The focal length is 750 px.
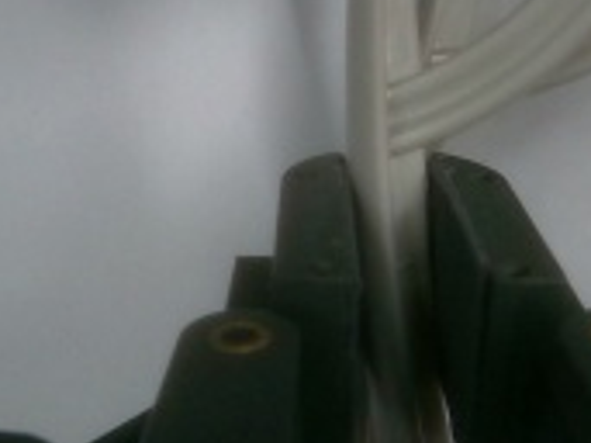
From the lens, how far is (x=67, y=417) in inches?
4.75

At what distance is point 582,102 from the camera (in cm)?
13.4

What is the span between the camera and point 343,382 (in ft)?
0.241

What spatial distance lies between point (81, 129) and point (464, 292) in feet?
0.257

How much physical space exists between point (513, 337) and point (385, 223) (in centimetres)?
2.3

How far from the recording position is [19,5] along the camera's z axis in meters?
0.133

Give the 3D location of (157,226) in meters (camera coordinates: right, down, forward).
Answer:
(-0.023, 0.001, 0.127)

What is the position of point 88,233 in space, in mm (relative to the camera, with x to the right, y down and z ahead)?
(-34, 2, 126)

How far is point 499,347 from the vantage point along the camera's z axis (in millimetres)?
73

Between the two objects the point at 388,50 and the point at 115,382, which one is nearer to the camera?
the point at 388,50

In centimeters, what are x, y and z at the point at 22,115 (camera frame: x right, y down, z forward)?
(-4.7, -1.8, 13.0)

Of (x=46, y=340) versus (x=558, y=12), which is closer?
(x=558, y=12)

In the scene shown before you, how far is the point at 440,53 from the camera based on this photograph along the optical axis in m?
0.100

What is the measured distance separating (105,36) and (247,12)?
0.084ft

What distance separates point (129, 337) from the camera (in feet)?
0.404

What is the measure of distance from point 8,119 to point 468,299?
0.089 meters

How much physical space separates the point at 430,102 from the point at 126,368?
6.5 centimetres

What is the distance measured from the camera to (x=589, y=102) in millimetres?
134

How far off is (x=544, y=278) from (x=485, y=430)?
0.017 meters

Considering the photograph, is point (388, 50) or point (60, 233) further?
point (60, 233)

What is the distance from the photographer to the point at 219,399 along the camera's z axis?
0.200ft
